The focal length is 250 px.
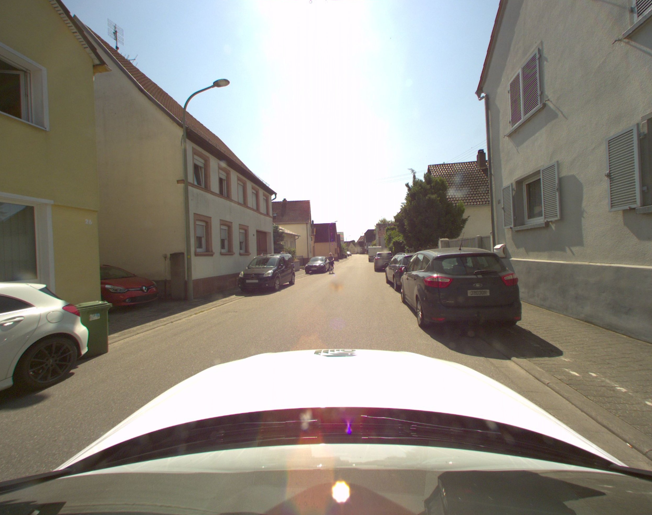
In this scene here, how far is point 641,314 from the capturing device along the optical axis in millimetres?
3643

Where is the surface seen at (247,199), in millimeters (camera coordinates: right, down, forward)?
(-4785, -3467, 15559)

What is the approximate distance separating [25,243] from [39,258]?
0.37m

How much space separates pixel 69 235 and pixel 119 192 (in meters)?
5.52

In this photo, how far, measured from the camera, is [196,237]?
10910 millimetres

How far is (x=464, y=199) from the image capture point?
18.0 metres

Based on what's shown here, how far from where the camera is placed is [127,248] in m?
10.4

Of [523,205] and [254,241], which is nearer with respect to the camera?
[523,205]

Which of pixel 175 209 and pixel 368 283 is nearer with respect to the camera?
pixel 175 209

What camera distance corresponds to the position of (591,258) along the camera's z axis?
4487 millimetres

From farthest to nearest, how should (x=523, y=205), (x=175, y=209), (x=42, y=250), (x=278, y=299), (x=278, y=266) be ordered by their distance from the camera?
1. (x=278, y=266)
2. (x=175, y=209)
3. (x=278, y=299)
4. (x=523, y=205)
5. (x=42, y=250)

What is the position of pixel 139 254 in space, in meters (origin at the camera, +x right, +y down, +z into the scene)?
(-7.50, -0.11, 10.36)

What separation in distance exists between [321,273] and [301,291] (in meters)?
11.6

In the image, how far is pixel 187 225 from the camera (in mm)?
9714

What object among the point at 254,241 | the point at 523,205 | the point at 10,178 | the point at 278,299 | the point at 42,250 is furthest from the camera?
the point at 254,241

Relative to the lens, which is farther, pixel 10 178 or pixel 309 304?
pixel 309 304

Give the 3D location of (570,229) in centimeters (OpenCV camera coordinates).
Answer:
(484, -54, 493)

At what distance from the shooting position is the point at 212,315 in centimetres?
741

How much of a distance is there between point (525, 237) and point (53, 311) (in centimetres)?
937

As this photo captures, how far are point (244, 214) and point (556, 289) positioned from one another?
554 inches

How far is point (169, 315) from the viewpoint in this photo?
24.9 ft

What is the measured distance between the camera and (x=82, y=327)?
389cm

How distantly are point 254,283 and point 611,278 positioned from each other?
10.8 meters
